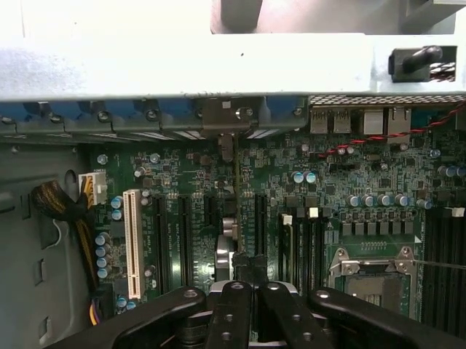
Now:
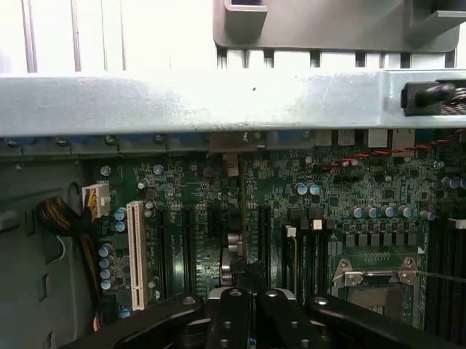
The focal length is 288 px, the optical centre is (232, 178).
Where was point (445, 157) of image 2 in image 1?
[441, 146]
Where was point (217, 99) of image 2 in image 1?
[206, 64]
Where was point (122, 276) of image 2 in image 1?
[119, 265]
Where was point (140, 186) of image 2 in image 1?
[136, 174]
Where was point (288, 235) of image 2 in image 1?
[284, 223]
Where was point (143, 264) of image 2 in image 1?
[139, 252]
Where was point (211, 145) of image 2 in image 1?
[204, 122]
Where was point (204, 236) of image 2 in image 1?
[200, 225]
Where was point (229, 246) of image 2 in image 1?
[224, 231]
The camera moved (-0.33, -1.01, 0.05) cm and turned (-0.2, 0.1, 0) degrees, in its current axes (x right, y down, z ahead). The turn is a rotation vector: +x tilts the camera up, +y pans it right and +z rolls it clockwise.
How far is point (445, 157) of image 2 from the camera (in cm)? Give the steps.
Same point in image 1: (441, 146)
Lens distortion: small
With the camera's turn undone = (441, 146) rotated by (0.2, -0.1, 0) degrees = (440, 145)
Shift in y = 145 − 157 = -12 px
Pixels from centre = 145 − 178 = -33 px
Depth = (focal length × move down − pixels from centre × move ahead) ÷ shift = (288 × (-1.01) − (-33) × 0.05) ÷ (-12) = (-290.88 − (-1.65)) ÷ (-12) = -289.23 ÷ (-12) = 24.1 cm
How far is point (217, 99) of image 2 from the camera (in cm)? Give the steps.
Same point in image 1: (206, 64)
Lens distortion: small
With the camera's turn undone = (206, 64) rotated by (0.2, -0.1, 0) degrees = (205, 63)
Shift in y = 63 − 99 = -36 px
Pixels from centre = 63 − 178 = -115 px
Depth = (focal length × move down − pixels from centre × move ahead) ÷ shift = (288 × (-1.01) − (-115) × 0.05) ÷ (-36) = (-290.88 − (-5.75)) ÷ (-36) = -285.13 ÷ (-36) = 7.9 cm
